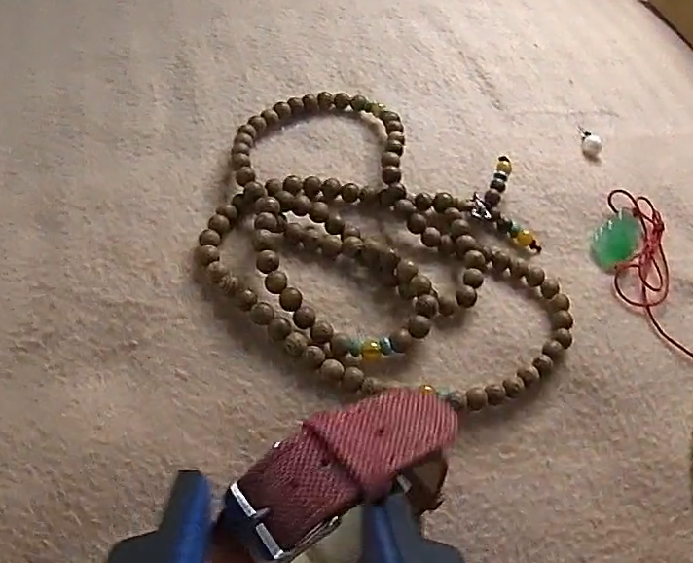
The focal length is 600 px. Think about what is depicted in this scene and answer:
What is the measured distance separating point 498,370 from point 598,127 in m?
0.141

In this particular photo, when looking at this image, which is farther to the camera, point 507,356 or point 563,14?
point 563,14

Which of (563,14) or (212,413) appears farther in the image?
(563,14)

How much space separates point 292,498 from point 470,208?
5.07 inches

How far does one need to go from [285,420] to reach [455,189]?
10.6 cm

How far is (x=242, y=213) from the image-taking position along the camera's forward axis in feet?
0.631

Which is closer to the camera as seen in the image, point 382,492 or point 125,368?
point 382,492

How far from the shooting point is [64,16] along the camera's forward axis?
0.244 meters

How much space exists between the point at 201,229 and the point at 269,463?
3.84 inches

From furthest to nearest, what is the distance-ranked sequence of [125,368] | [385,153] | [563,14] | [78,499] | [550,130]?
1. [563,14]
2. [550,130]
3. [385,153]
4. [125,368]
5. [78,499]

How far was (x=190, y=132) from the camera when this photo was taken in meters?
0.210

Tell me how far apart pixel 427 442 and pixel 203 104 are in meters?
0.157

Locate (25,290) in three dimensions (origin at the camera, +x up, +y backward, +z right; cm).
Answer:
(-0.1, -16.7, -9.8)

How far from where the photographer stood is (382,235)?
0.198 metres

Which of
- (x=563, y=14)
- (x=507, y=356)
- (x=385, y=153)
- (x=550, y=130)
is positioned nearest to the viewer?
(x=507, y=356)

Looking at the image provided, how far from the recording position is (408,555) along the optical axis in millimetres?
90

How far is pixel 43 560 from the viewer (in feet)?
0.422

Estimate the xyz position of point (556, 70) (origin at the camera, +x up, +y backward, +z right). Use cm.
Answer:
(10.4, -27.1, 10.4)

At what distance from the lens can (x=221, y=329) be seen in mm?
171

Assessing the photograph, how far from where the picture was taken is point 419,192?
0.211m

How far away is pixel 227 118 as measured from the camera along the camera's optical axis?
0.712ft

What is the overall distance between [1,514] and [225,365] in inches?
3.01

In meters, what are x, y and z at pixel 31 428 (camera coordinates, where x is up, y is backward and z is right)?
(-0.039, -0.146, -0.087)
